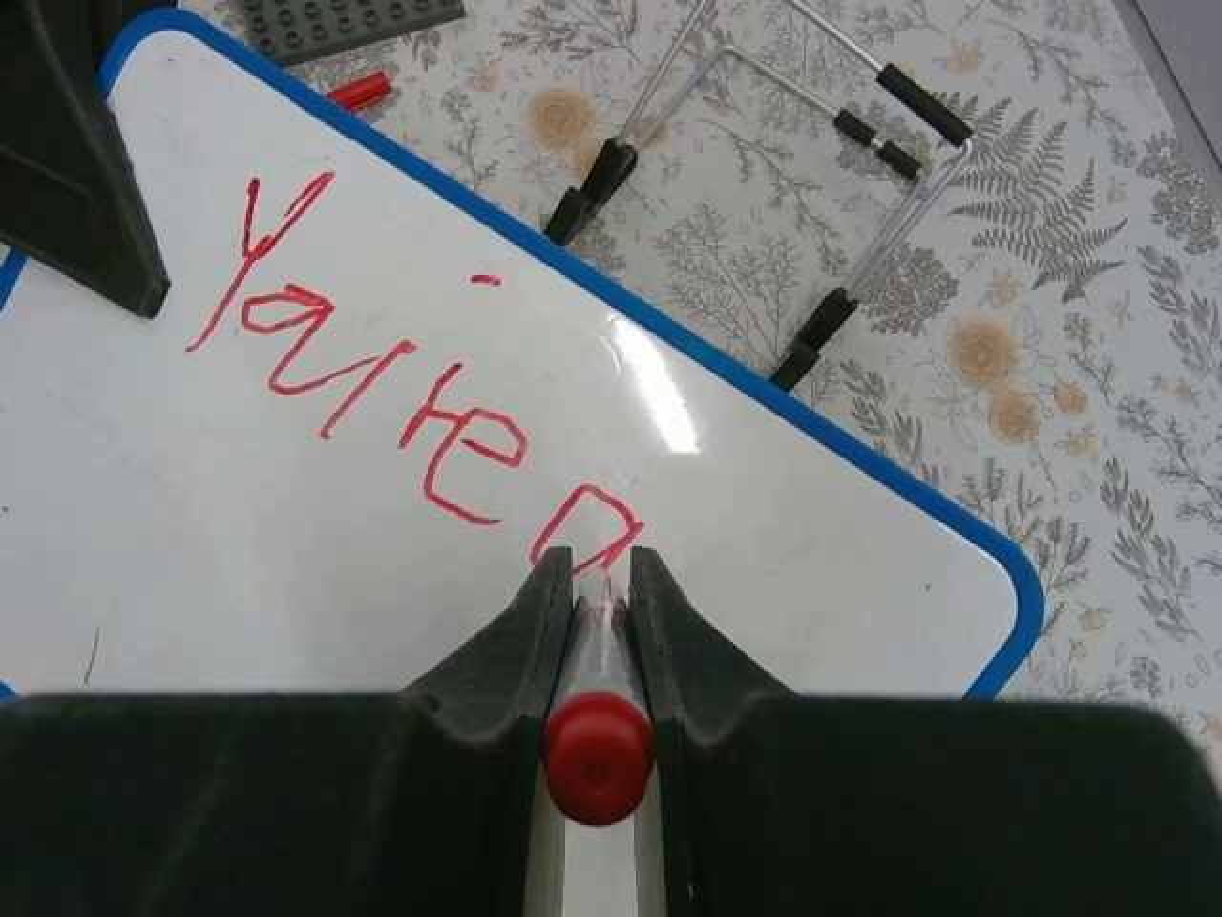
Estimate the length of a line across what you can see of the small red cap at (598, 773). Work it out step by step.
True size ≈ 1.2 cm
Edge pixels: (598, 692), (598, 824)
Size in pixels = 824 − 692 = 132 px
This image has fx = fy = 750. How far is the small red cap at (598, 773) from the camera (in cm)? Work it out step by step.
Depth = focal length × true size ÷ size in pixels = 750 × 1.2 ÷ 132 = 6.8 cm
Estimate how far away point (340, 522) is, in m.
0.217
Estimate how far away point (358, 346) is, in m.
0.214
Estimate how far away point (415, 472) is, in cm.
21.4
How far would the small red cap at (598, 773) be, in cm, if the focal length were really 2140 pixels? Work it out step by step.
Depth = focal length × true size ÷ size in pixels = 2140 × 1.2 ÷ 132 = 19.5 cm
